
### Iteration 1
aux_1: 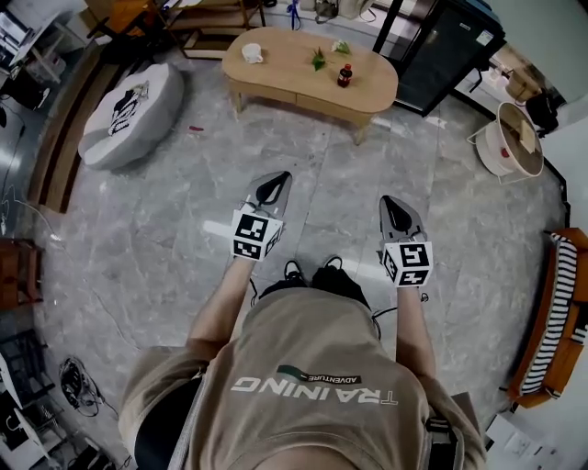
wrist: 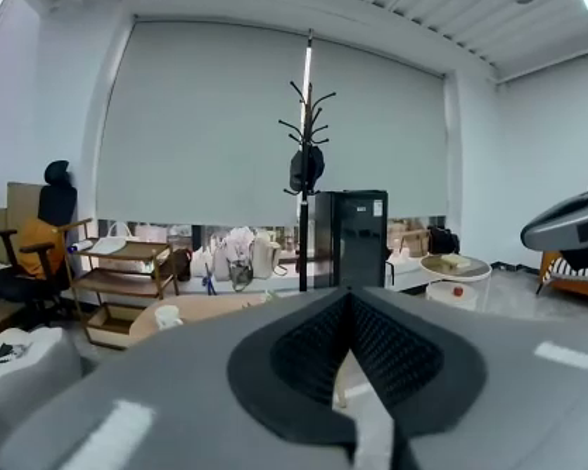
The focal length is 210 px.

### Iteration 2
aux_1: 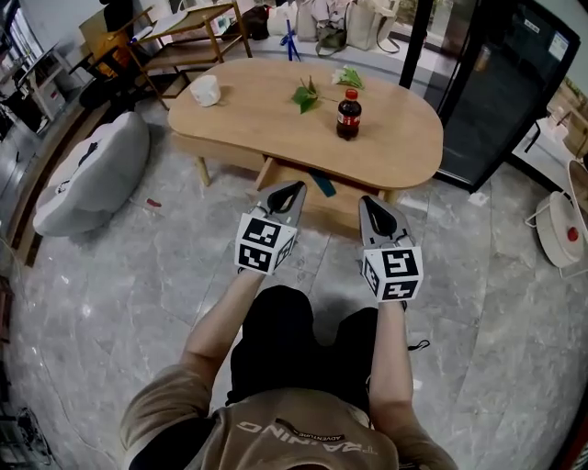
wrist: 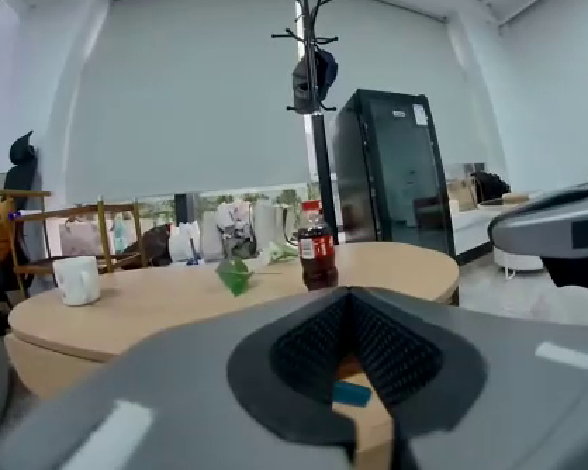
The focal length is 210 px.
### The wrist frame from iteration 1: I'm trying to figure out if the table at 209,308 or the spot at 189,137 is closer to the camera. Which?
From the camera's viewpoint, the closer of the table at 209,308 and the spot at 189,137 is the table at 209,308.

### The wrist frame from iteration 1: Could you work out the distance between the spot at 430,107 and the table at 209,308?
The segment joining the spot at 430,107 and the table at 209,308 has a length of 2.79 m.

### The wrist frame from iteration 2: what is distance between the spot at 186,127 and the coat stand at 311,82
The 3D distance between the spot at 186,127 and the coat stand at 311,82 comes to 0.90 m.

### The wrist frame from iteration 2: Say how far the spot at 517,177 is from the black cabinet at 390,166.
From the spot at 517,177 to the black cabinet at 390,166 it is 1.86 m.

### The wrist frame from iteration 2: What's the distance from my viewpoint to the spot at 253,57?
The z-distance from the camera to the spot at 253,57 is 1.21 m.

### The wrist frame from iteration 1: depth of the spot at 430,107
Relative to the camera, the spot at 430,107 sits at a depth of 1.82 m.

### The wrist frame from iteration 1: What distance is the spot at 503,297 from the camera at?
The spot at 503,297 lies at roughly 1.55 m from the camera.

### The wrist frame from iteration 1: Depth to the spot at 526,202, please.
The depth at the spot at 526,202 is 1.72 m.

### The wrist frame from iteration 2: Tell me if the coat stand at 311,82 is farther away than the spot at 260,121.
Nope

